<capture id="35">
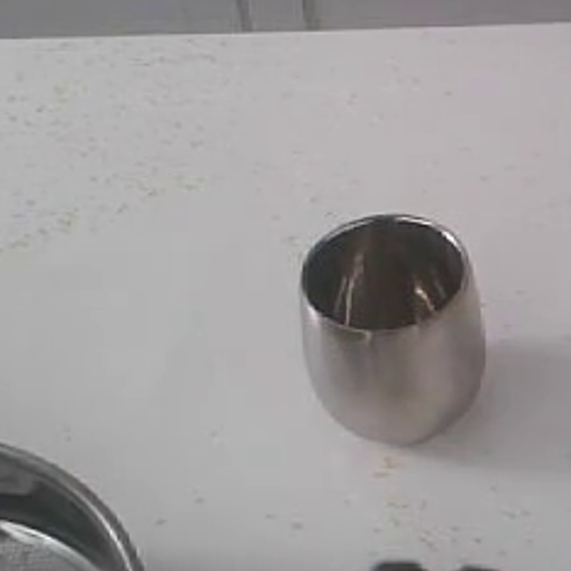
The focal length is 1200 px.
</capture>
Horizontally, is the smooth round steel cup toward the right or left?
right
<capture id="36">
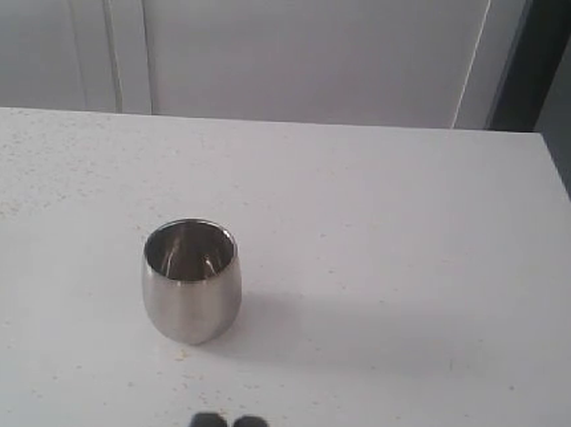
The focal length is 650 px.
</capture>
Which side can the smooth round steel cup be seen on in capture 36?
left
